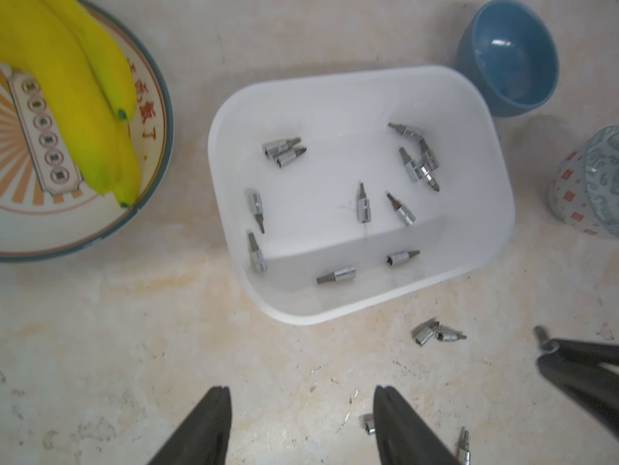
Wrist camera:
- Assess if the point at (x=391, y=184) is at a larger distance from the camera than the white storage box seen at (x=337, y=108).
- Yes.
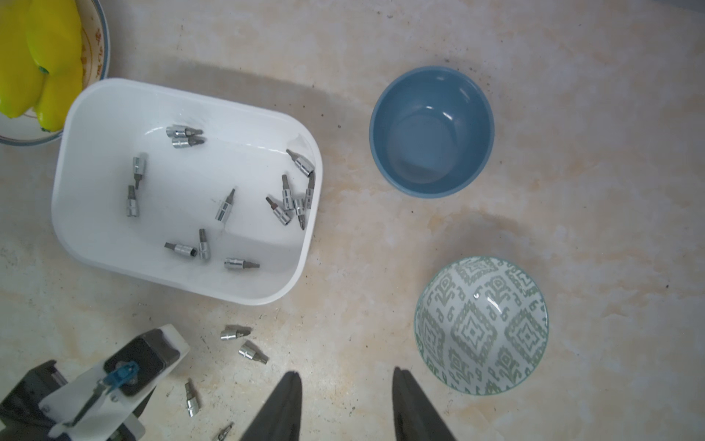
- Assess if the point at (x=539, y=301) is at a larger distance from the camera than the point at (x=352, y=346).
- No.
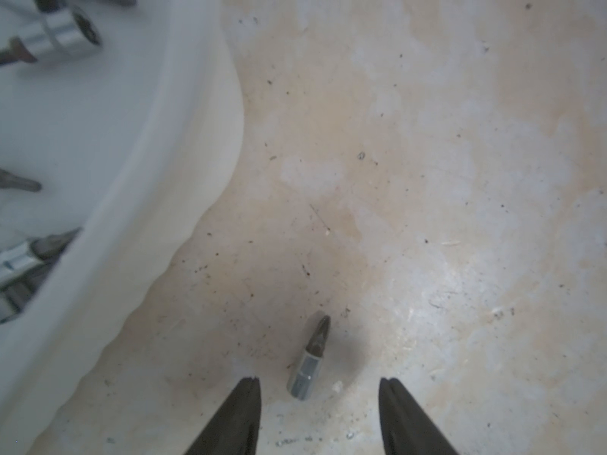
- Assess if the point at (x=148, y=60) is at a larger distance from the camera than the point at (x=434, y=438).
- Yes.
